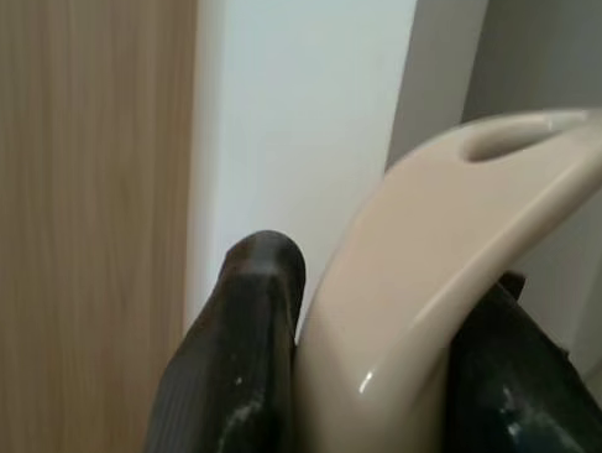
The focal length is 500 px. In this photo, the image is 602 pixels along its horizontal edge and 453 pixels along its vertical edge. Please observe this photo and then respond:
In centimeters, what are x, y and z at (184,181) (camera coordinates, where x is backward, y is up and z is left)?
(-92.0, 8.4, 21.8)

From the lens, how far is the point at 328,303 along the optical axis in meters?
0.065

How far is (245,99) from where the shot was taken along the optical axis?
0.799m

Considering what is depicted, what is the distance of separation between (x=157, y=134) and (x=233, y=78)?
16.6cm

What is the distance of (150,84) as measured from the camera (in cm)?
82.8

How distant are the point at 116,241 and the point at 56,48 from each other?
324 mm

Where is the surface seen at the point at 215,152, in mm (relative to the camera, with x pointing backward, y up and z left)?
(-870, 129, 151)

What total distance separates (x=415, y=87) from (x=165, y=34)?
452 mm

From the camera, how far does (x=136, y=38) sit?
79.3 centimetres

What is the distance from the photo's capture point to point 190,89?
0.883m

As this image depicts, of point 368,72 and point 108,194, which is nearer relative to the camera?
point 368,72

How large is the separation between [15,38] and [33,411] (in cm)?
61.5

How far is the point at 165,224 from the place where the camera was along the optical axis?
0.916 meters

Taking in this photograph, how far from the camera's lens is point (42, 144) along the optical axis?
0.735 metres

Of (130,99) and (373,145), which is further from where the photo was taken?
(130,99)

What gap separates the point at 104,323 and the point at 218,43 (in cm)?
53.5

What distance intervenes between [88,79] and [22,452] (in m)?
0.659

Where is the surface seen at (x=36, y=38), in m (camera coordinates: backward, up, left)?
(-0.687, 0.266, 0.376)

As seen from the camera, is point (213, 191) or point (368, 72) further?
point (213, 191)

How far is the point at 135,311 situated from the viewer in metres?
0.923

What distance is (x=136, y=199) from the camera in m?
0.863
